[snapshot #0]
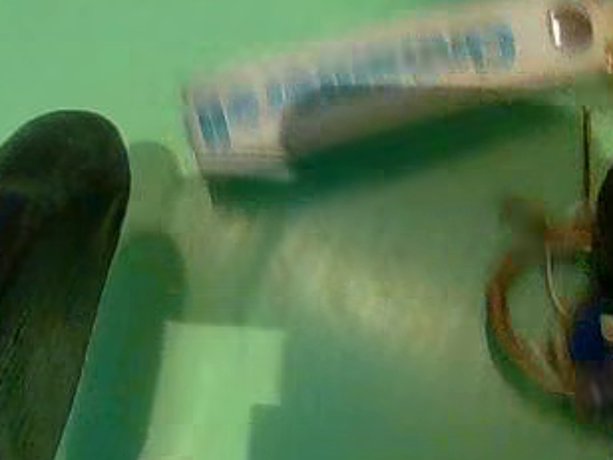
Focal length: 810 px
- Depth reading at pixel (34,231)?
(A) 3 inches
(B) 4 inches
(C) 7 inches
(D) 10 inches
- A
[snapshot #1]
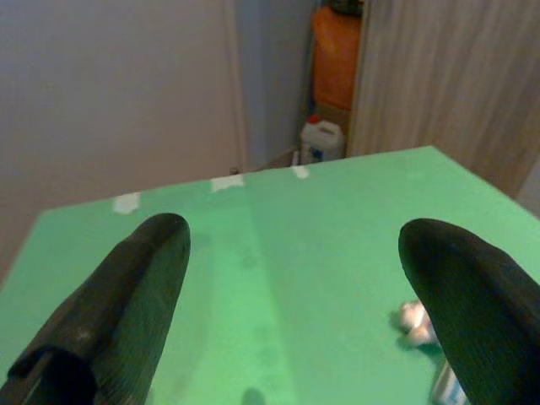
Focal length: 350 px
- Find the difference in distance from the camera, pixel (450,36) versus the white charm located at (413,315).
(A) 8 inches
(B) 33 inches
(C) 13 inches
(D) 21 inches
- D
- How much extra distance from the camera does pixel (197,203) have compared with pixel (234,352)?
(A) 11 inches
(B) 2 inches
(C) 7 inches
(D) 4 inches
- C
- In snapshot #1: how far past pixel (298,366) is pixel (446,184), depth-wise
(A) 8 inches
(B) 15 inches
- A
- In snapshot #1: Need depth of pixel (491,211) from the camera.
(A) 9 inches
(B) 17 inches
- B
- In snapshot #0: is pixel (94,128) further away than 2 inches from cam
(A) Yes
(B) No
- A
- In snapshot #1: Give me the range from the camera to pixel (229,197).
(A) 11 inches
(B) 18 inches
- B
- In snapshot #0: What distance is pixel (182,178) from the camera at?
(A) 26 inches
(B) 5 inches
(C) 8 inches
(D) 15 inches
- B
